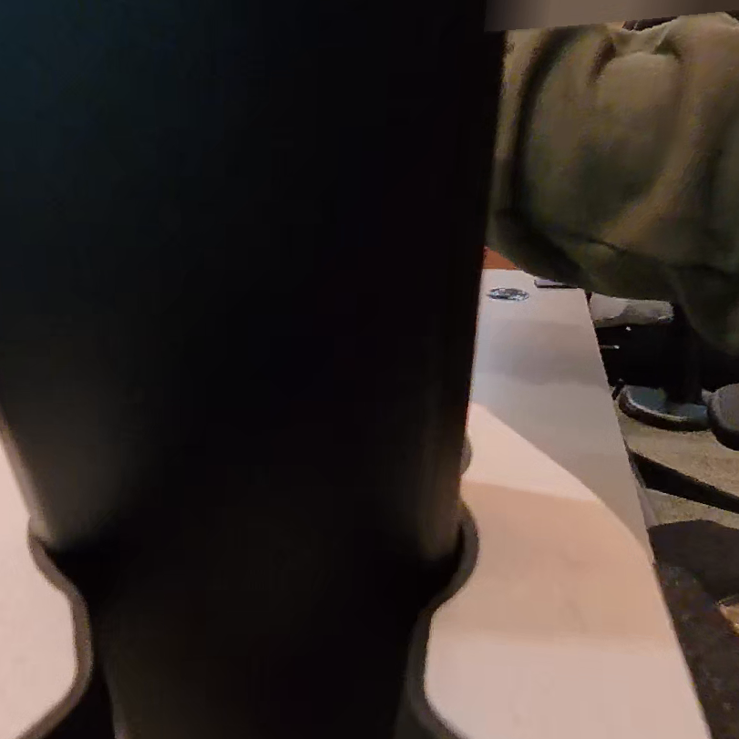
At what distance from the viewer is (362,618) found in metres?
0.088

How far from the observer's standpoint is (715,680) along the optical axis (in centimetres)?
7.7

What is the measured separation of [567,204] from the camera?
45.1cm

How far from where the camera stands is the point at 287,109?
61 millimetres

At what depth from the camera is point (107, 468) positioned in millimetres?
74

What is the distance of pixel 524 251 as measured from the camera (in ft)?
1.604

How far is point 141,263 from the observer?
0.065m
